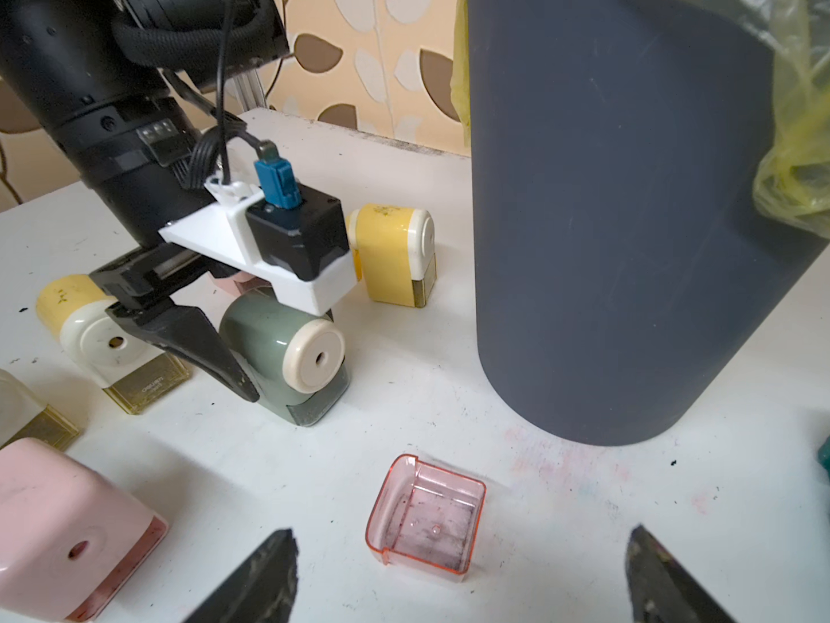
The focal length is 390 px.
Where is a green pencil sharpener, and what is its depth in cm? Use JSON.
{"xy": [284, 351], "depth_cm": 24.0}
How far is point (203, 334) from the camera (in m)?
0.22
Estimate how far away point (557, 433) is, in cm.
29.2
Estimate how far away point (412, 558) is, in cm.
22.9
